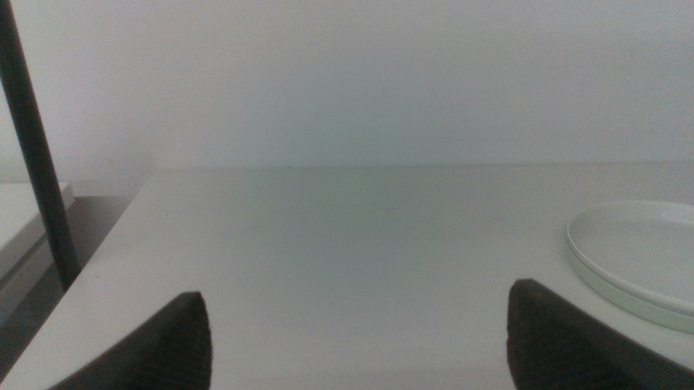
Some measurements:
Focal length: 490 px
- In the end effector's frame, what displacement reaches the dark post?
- left 249 mm, up 27 mm, forward 277 mm
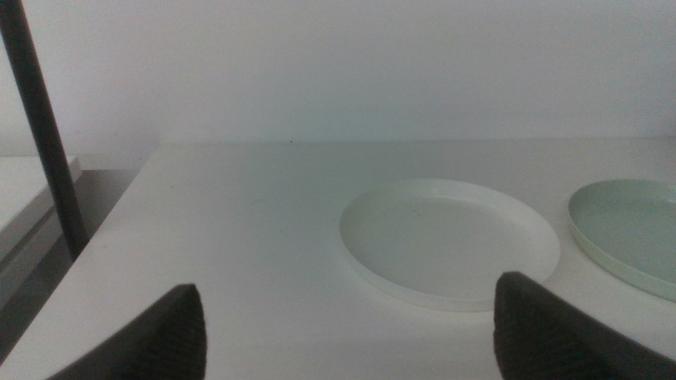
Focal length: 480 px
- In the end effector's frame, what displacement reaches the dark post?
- left 242 mm, up 38 mm, forward 278 mm
